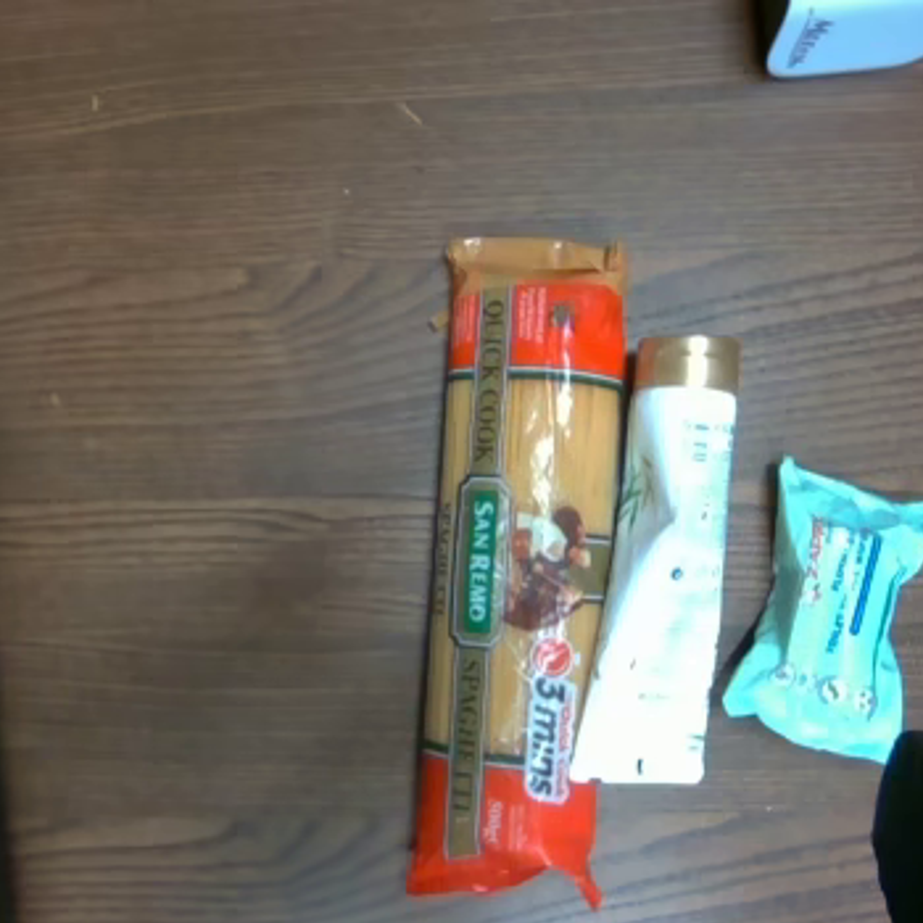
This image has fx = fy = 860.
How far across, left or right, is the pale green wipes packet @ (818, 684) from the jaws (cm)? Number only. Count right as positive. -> 19.0
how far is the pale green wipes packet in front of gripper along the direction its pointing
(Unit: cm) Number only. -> 24.3
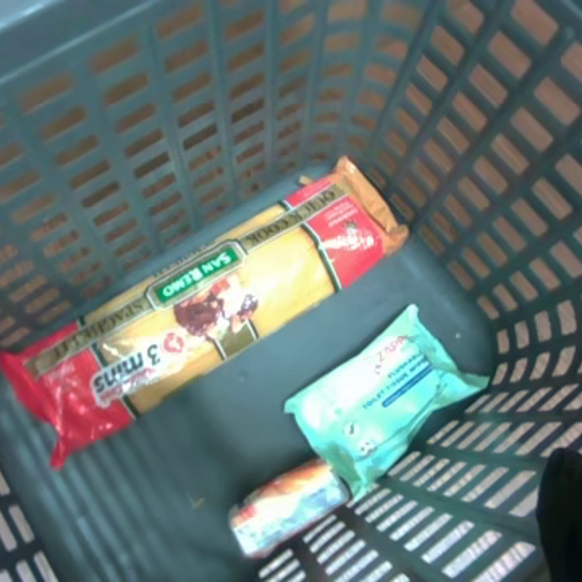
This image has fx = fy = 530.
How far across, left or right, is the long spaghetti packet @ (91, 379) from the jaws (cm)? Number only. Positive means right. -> -11.3
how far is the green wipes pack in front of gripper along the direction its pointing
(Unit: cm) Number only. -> 23.1
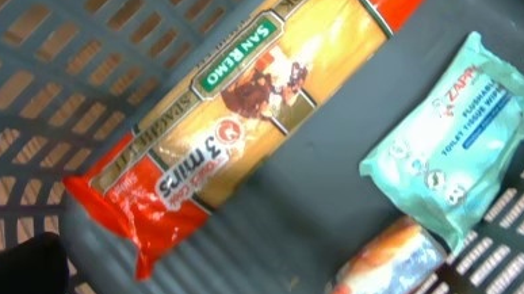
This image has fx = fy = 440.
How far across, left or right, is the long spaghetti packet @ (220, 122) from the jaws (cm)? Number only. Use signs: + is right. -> -5.0
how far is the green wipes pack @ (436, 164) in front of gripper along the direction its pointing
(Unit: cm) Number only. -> 17.1
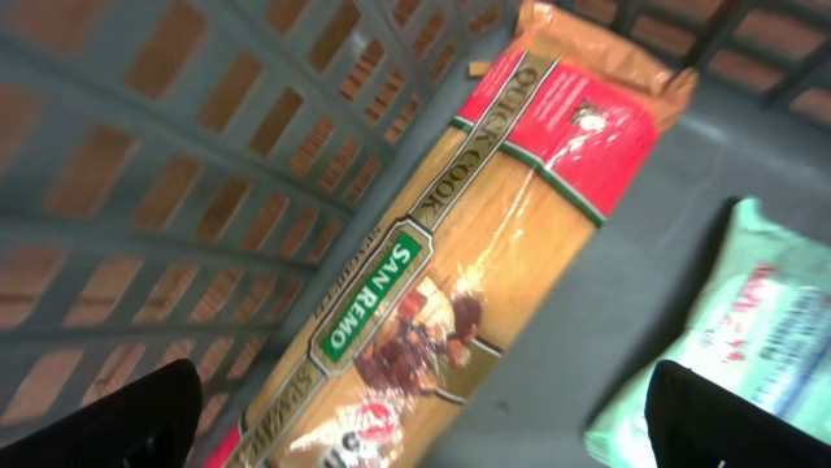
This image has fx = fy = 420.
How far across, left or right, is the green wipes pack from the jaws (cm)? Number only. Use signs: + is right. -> 13.2
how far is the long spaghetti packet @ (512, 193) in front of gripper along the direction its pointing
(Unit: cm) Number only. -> 10.4
